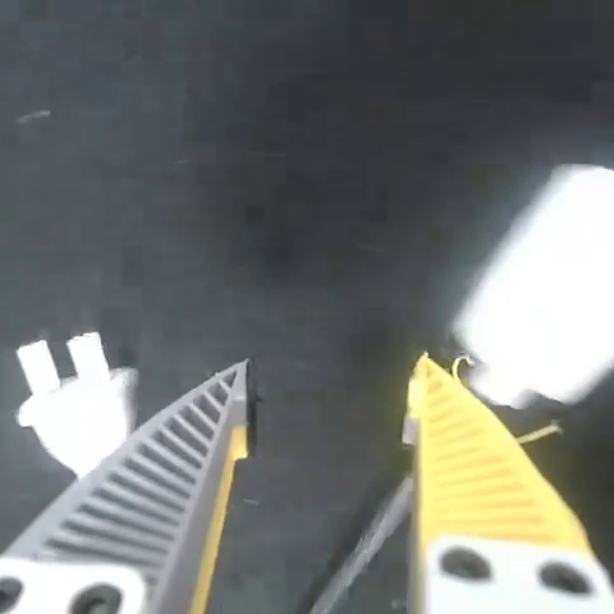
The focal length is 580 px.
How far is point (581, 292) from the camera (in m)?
0.142
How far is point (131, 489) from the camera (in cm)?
9.0
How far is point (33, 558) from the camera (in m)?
0.075
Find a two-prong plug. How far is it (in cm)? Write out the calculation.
Pixel: (77, 404)
Edges: (35, 433), (106, 359)
Apparent size = sqrt((106 - 35)**2 + (433 - 359)**2) = 103 px
True size ~ 3.0 cm
Distance = focal length * true size / apparent size = 580 * 3.0 / 103 = 16.9 cm
